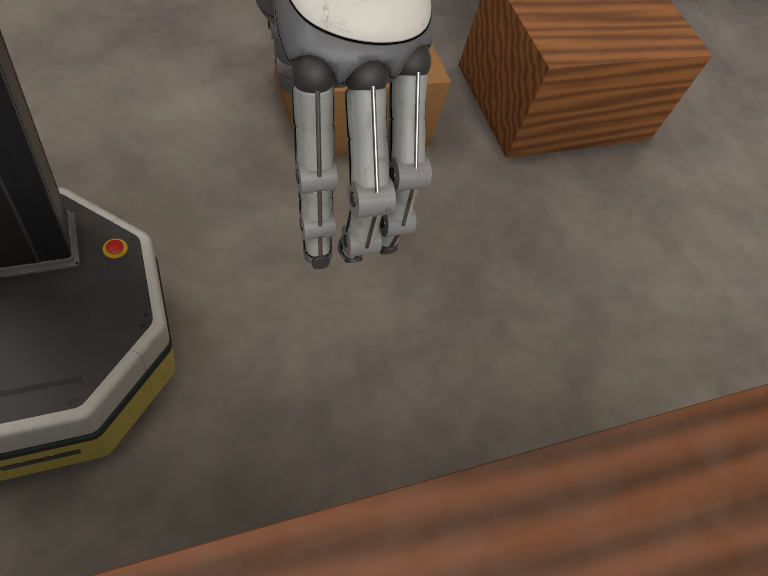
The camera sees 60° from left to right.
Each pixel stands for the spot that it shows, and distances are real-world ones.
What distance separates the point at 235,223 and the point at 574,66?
996 millimetres

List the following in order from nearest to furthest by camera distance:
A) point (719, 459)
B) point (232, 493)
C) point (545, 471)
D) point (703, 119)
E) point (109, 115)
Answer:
point (545, 471) < point (719, 459) < point (232, 493) < point (109, 115) < point (703, 119)

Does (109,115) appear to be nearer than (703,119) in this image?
Yes

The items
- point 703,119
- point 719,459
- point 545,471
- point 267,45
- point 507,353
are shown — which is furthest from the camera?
point 703,119

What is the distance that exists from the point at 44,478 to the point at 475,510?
109.9 cm

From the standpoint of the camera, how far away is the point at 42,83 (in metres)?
1.863

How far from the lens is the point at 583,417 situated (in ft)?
5.312

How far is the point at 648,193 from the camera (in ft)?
6.795

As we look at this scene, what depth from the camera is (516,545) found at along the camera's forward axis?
55.1 centimetres

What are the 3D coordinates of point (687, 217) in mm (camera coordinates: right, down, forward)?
(940, -218, 2046)

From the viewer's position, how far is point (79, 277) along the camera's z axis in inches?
50.83

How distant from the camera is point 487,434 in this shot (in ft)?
5.086

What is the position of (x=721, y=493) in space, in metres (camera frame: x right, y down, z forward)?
(0.311, 0.189, 0.609)

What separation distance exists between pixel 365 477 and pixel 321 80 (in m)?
1.279

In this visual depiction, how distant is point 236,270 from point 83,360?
20.37 inches

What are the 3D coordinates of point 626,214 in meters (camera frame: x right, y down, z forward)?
(0.737, -0.223, 2.006)

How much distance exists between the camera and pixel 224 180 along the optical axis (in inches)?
70.86

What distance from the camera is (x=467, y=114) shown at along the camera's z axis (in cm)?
211.1

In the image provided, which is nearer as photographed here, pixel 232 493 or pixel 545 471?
pixel 545 471

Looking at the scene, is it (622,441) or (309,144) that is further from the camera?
(622,441)

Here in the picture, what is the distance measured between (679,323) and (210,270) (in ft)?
4.164

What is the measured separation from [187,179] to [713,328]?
4.929 ft

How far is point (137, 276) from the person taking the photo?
131.5 centimetres
